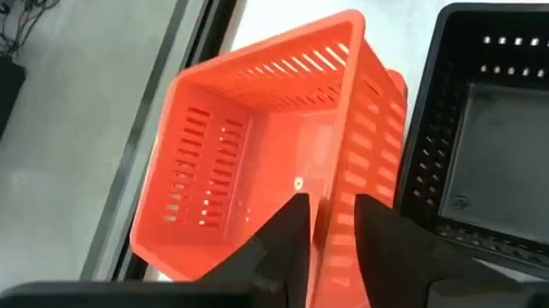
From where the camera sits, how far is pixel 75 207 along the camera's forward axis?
5.433 feet

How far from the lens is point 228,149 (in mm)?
253

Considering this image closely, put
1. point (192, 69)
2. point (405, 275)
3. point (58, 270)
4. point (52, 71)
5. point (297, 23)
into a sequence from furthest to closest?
point (52, 71)
point (58, 270)
point (297, 23)
point (192, 69)
point (405, 275)

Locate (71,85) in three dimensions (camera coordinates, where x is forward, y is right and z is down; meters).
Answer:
(1.886, -1.046, -0.357)

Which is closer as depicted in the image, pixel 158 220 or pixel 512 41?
pixel 512 41

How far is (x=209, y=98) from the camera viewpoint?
24.0cm

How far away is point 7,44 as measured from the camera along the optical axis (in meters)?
2.291

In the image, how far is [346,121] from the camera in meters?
0.127

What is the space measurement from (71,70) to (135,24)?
0.475 meters

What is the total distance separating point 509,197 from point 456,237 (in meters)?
0.037

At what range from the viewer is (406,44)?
0.734 ft

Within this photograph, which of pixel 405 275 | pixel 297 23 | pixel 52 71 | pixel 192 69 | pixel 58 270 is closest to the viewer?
pixel 405 275

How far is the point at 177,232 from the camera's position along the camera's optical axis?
0.756 ft

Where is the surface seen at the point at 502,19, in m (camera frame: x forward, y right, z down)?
(0.153, 0.106, -0.063)

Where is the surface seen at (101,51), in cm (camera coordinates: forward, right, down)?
(181.9, -86.3, -51.6)

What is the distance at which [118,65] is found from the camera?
1729 mm

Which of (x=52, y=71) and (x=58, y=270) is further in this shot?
(x=52, y=71)

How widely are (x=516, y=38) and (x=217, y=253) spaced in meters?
0.204

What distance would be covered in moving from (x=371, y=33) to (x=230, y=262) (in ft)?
0.703

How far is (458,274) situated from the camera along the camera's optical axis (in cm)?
5.8

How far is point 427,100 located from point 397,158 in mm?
31

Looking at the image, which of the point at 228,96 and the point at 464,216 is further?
the point at 228,96

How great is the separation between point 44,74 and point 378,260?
2.392 metres
